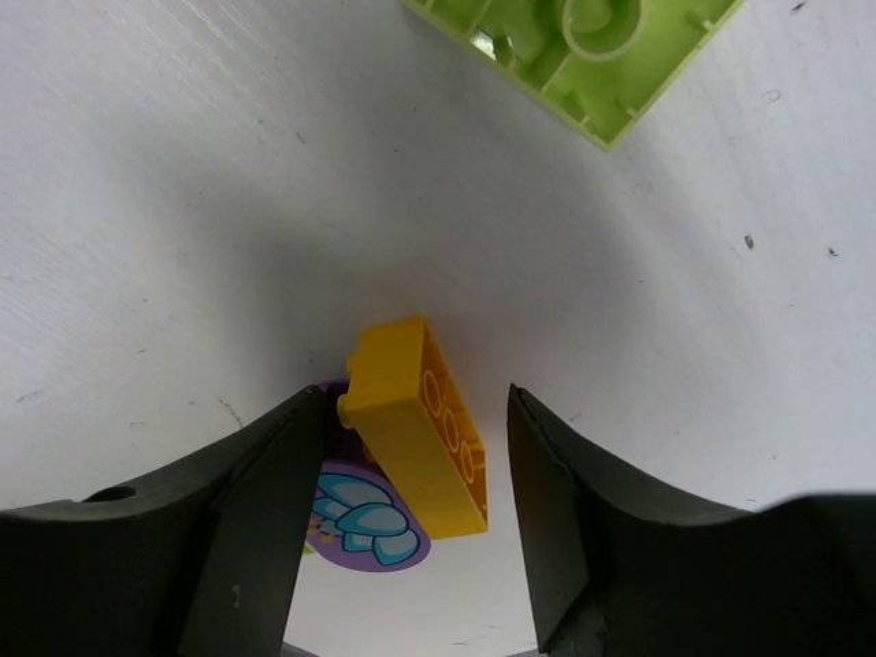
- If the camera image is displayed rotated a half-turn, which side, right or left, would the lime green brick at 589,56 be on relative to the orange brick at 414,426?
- left
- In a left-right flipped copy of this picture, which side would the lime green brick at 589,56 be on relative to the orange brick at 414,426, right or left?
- left
